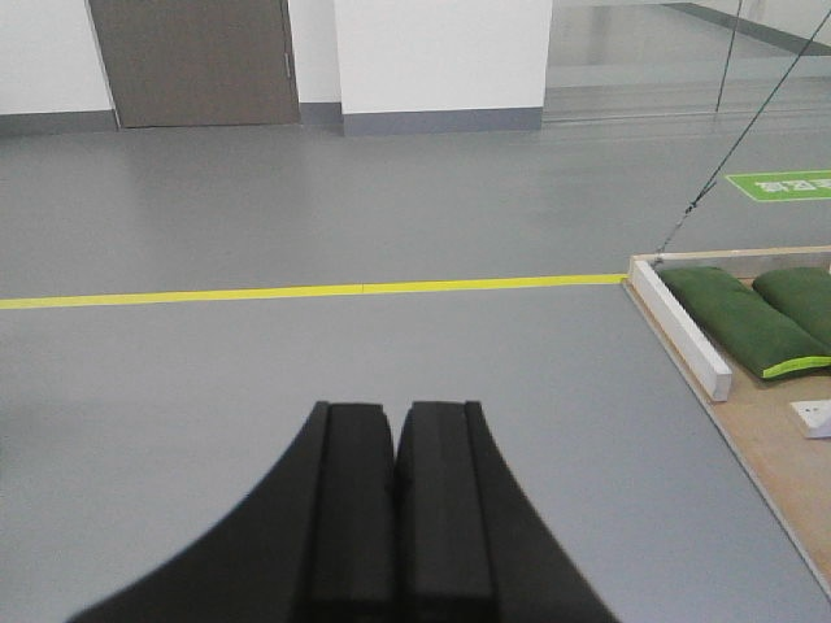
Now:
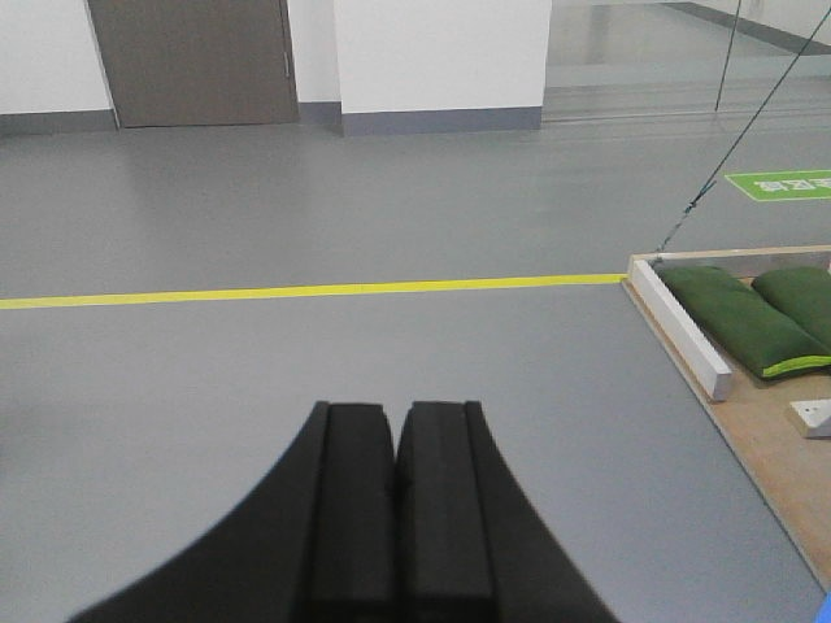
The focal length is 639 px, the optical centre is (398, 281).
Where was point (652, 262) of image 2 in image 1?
[653, 263]
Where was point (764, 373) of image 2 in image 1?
[764, 373]
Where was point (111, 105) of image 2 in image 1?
[111, 106]
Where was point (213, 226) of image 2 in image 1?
[214, 226]
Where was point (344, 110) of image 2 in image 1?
[345, 111]
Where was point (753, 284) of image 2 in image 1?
[754, 285]
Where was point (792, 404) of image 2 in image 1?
[793, 404]
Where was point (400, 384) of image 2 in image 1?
[401, 384]
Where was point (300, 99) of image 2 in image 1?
[301, 99]
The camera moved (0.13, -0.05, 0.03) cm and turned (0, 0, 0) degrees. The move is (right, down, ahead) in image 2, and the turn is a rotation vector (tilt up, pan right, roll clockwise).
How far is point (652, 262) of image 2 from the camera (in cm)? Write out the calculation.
Match in image 1: (653, 263)
Lens distortion: small
Without the rotation = (653, 263) rotated by (0, 0, 0) degrees = (653, 263)
Shift in x = 653 − 652 = 1 px, too small to triangulate
Depth by eye ≈ 179.3 cm
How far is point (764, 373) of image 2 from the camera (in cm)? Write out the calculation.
Match in image 1: (764, 373)
Lens distortion: small
Without the rotation = (764, 373) rotated by (0, 0, 0) degrees = (764, 373)
Shift in x = 764 − 764 = 0 px, too small to triangulate
Depth by eye ≈ 141.0 cm
